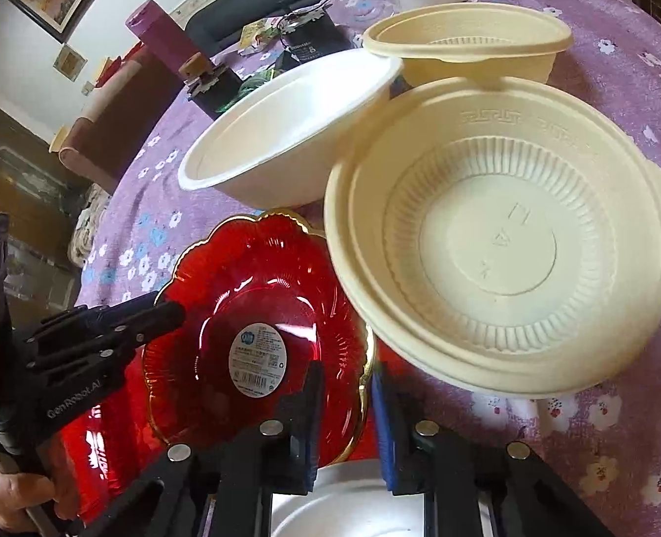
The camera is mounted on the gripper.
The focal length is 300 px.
camera-to-spot at pixel x=185, y=284 distance:
18.2 centimetres
the spot at pixel x=203, y=381 camera range:
17.5 centimetres
the cream bowl at x=501, y=241 distance from viewpoint:
13.1 centimetres
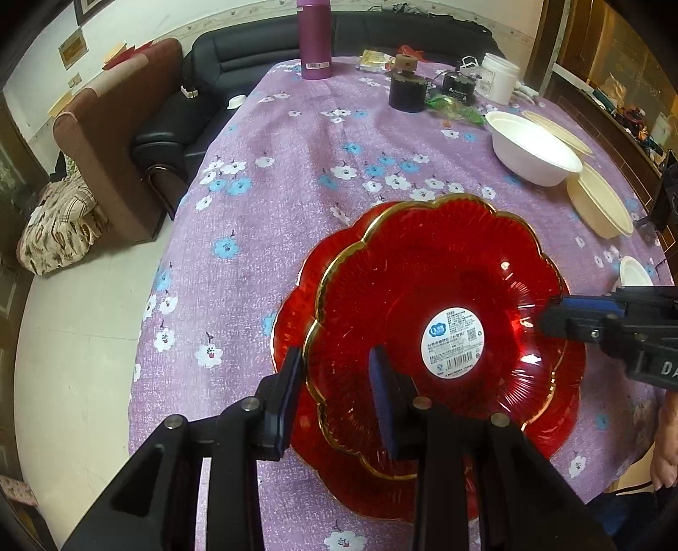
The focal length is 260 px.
camera-to-desk at x=276, y=190 distance:
23.1 centimetres
the spot at pixel x=358, y=382 camera range:
12.6 centimetres
the spot at pixel x=131, y=305 distance from viewpoint:
100.1 centimetres
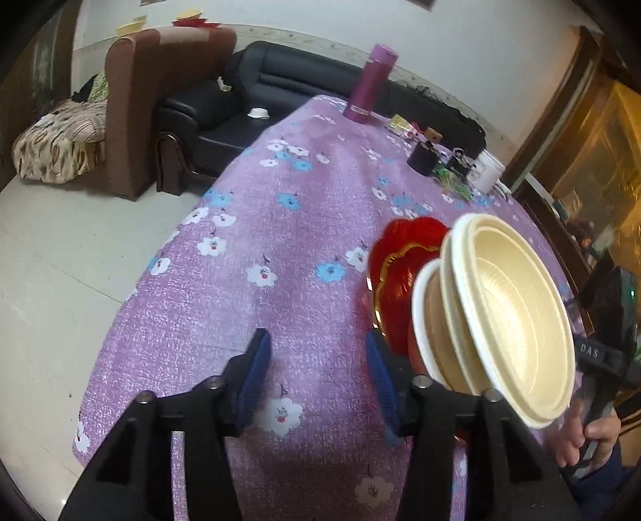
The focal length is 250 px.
camera-to-desk at x=240, y=280 distance:
16.1 centimetres
the spot at pixel x=189, y=284 camera range:
14.4 centimetres
the spot at pixel x=300, y=122 distance from viewpoint:
36.5 centimetres
